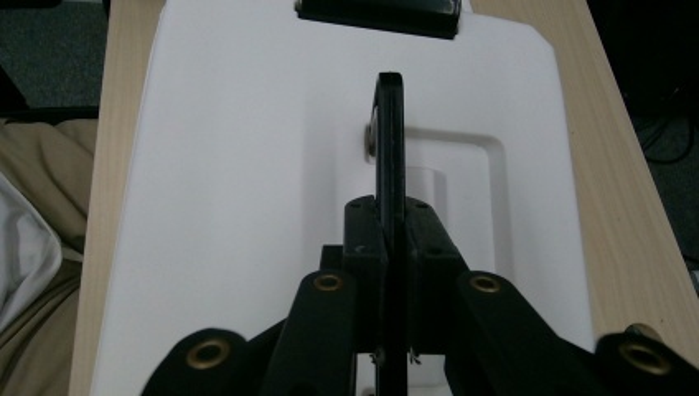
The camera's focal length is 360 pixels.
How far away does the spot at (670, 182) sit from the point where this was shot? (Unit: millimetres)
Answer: 1447 mm
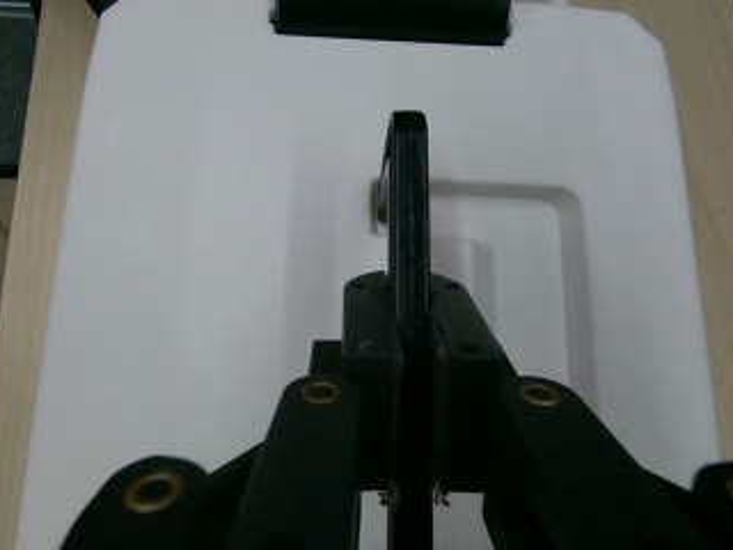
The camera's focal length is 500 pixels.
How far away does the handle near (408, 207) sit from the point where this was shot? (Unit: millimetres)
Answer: 94 mm
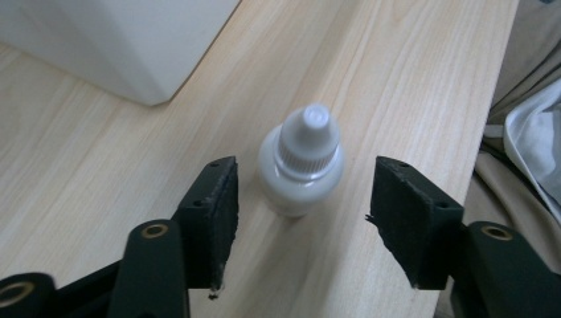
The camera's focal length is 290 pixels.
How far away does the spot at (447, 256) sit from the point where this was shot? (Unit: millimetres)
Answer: 72 mm
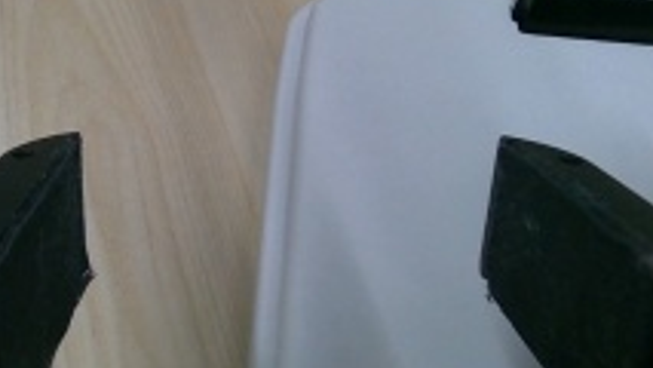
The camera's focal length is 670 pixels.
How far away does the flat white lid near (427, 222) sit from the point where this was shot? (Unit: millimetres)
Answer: 151 mm
